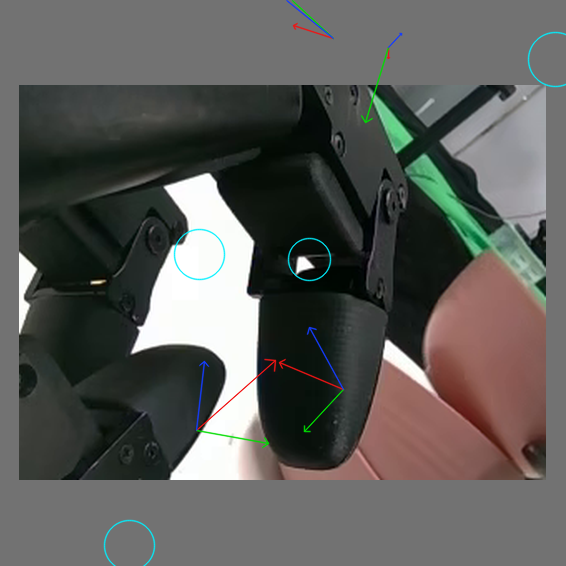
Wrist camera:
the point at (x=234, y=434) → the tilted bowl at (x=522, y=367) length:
145 mm.
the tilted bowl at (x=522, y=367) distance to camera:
268 mm.
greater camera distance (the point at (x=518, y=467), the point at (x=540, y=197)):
The point at (x=540, y=197).
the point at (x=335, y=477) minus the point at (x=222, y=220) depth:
-230 mm.
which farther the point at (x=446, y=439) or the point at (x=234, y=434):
The point at (x=234, y=434).
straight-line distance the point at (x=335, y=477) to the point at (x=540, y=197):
1959 mm.
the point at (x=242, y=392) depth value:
365 mm.
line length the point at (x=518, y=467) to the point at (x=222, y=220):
309 mm.
